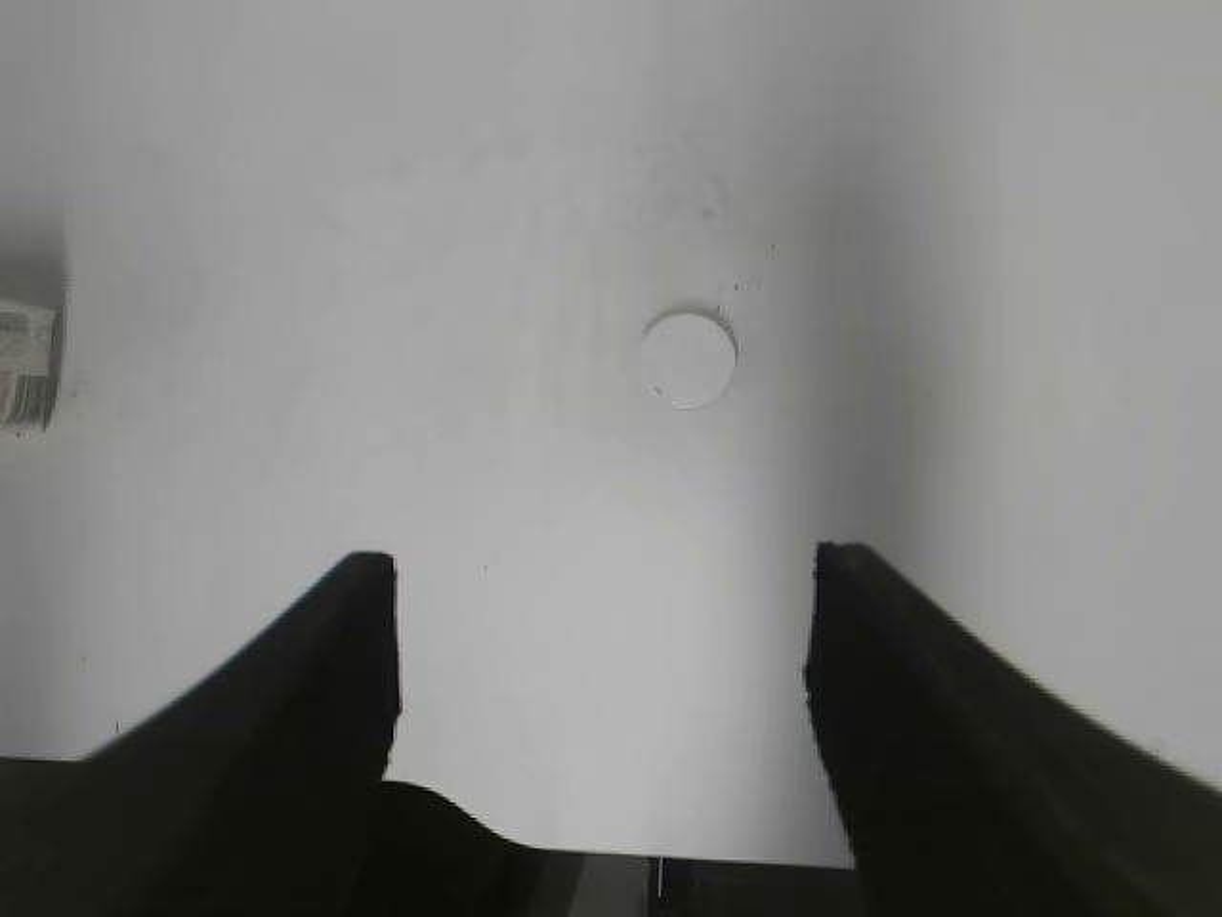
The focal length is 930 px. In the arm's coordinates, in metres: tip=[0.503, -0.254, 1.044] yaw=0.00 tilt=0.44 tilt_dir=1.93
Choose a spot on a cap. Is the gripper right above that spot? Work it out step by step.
Cap: pixel (688, 358)
Going straight down, the gripper lands at: (697, 477)
Error right in the picture ≈ -0.004 m
Error up in the picture ≈ 0.049 m
Picture right, in the arm's axes = (cos(yaw), sin(yaw)) = (cos(0.00), sin(0.00)) = (1.000, 0.000)
Picture up, in the arm's axes = (-sin(yaw), cos(yaw)) = (0.000, 1.000)
Move = error right * picture right + error up * picture up = -0.004 * (1.000, 0.000) + 0.049 * (0.000, 1.000) = (-0.004, 0.049) m
New position = tip + move = (0.503, -0.254) + (-0.004, 0.049) = (0.499, -0.205) m
Distance to move = sqrt((-0.004)^2 + 0.049^2) = 0.049 m
Lined up (within 0.02 m)? 0.049 >= 0.02, so no
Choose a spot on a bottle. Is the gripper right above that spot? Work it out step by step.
Bottle: pixel (27, 367)
Going straight down, the gripper lands at: (697, 477)
Error right in the picture ≈ -0.274 m
Error up in the picture ≈ 0.045 m
Picture right, in the arm's axes = (cos(yaw), sin(yaw)) = (cos(0.00), sin(0.00)) = (1.000, 0.000)
Picture up, in the arm's axes = (-sin(yaw), cos(yaw)) = (0.000, 1.000)
Move = error right * picture right + error up * picture up = -0.274 * (1.000, 0.000) + 0.045 * (0.000, 1.000) = (-0.274, 0.045) m
New position = tip + move = (0.503, -0.254) + (-0.274, 0.045) = (0.229, -0.209) m
Distance to move = sqrt((-0.274)^2 + 0.045^2) = 0.278 m
Lined up (within 0.02 m)? 0.278 >= 0.02, so no
